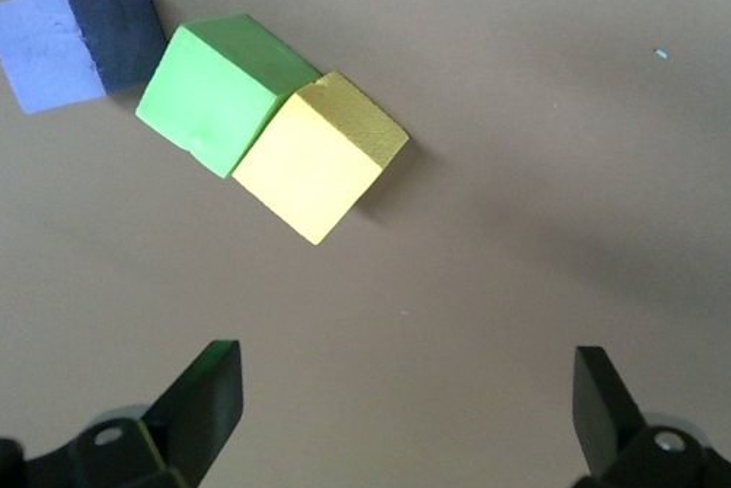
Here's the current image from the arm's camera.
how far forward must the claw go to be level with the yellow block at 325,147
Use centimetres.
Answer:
12.7
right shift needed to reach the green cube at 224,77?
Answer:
no
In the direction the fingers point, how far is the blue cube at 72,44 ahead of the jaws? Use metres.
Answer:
0.139
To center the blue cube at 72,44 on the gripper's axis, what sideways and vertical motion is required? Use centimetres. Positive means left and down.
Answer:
+18.5, -11.1
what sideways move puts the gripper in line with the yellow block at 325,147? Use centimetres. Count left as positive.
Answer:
+5.0
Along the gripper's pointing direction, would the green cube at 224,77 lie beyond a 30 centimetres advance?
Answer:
no
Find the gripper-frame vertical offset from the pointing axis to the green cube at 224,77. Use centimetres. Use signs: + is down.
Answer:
-9.3
